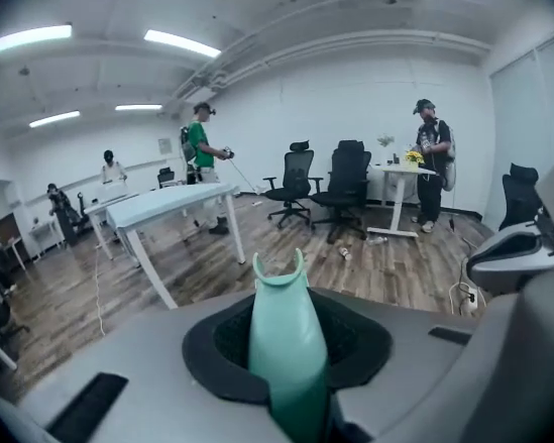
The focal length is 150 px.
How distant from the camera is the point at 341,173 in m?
1.81

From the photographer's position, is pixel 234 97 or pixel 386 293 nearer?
pixel 386 293

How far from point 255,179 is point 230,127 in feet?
5.13

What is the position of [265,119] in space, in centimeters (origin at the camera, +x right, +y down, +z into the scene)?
(-26.3, -226.1, 297.4)

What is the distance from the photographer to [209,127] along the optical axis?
387.5 centimetres

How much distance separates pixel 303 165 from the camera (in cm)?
212.5

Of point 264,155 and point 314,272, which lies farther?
point 264,155

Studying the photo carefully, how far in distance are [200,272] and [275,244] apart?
82.7cm

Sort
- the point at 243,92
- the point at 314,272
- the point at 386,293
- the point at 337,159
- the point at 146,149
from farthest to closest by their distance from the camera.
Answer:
the point at 146,149, the point at 243,92, the point at 337,159, the point at 314,272, the point at 386,293

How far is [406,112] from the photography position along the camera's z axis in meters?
1.63

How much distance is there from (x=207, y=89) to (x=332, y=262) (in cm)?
450.1

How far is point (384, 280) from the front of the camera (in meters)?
0.99

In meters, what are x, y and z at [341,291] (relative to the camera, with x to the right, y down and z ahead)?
(0.460, 0.507, 0.995)

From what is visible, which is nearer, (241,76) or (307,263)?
(307,263)

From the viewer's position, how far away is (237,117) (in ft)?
10.83

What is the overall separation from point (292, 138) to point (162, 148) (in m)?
4.61

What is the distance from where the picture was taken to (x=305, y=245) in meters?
1.59

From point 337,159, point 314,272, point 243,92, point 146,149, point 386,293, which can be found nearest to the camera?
point 386,293

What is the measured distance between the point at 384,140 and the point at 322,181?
162.1 centimetres

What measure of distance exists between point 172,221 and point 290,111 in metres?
3.27

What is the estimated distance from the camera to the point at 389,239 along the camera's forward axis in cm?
146.5

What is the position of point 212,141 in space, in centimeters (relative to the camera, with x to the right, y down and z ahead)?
(-194.4, -235.8, 402.5)

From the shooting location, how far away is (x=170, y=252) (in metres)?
1.68
